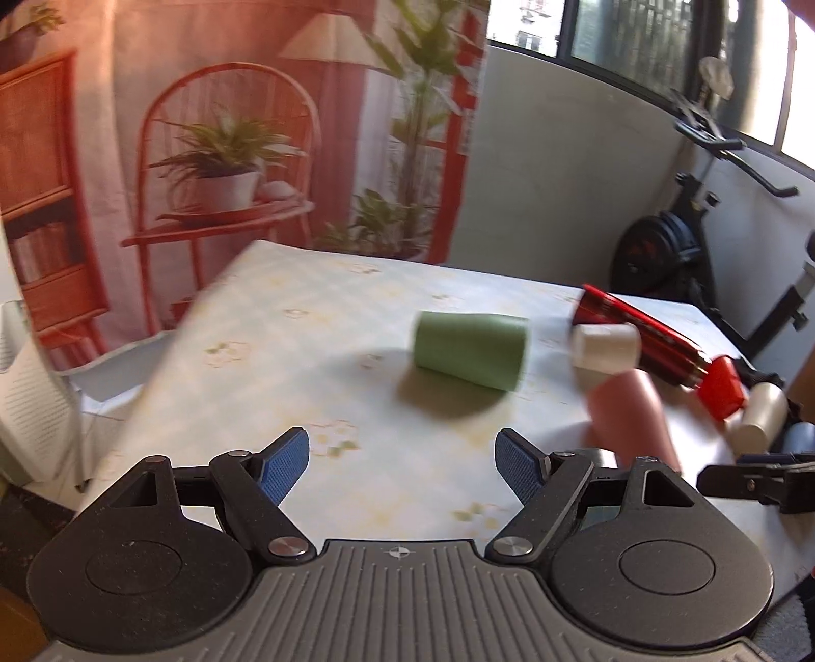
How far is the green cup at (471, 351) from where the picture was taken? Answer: 32.8 centimeters
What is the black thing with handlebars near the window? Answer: An exercise bike
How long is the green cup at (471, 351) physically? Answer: 9.7 centimeters
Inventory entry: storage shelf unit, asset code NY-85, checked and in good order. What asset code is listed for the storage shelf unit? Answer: The asset code listed is NY-85.
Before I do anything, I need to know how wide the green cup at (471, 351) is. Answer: 6.0 centimeters
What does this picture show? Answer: A black gripper reaches over a table with a flowered cover that holds several cups and other items, with a printed curtain and a window behind it.
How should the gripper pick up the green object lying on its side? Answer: Grip gently across its sides
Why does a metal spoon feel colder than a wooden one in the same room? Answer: Metal conducts heat away from your hand faster than wood does.
